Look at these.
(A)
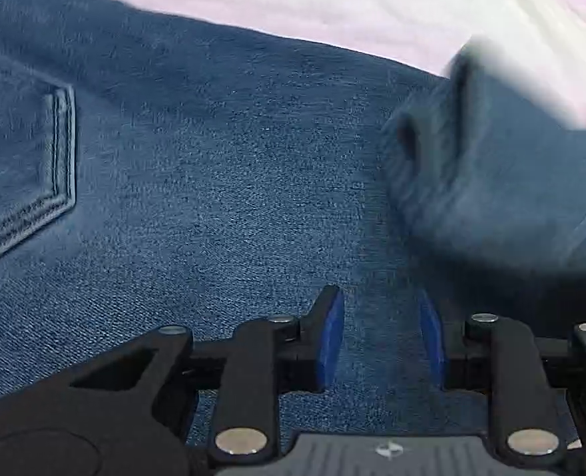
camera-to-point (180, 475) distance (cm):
5.8
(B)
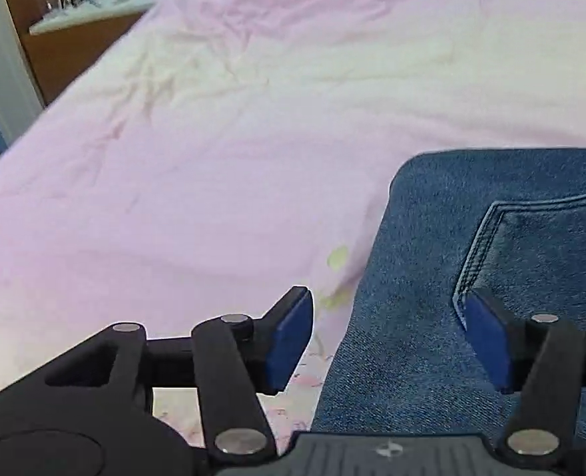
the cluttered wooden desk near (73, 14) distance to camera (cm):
116.6
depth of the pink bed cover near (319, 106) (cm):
45.2
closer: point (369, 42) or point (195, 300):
point (195, 300)
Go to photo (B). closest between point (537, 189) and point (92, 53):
point (537, 189)
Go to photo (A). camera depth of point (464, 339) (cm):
10.1
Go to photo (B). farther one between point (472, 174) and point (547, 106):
point (547, 106)
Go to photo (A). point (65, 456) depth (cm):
6.0
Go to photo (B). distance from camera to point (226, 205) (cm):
36.4
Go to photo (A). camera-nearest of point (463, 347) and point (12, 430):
point (12, 430)
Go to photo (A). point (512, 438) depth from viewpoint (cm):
6.1
